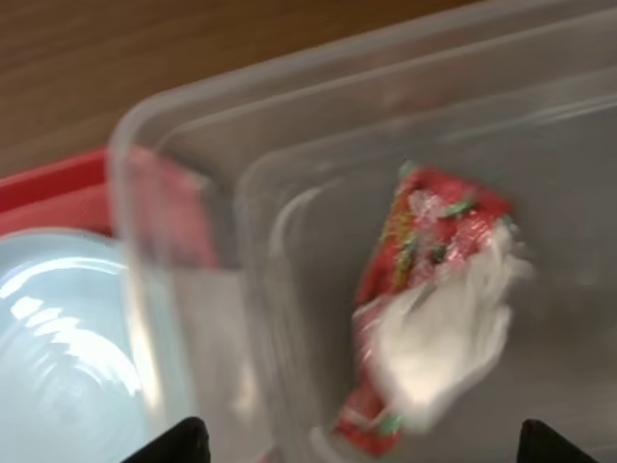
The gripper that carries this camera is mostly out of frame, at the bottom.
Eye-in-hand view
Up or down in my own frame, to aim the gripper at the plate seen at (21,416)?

Down.

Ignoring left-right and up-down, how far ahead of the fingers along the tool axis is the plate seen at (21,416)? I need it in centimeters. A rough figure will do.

13cm.

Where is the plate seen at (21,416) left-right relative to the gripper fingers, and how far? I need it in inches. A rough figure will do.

Left 7in.

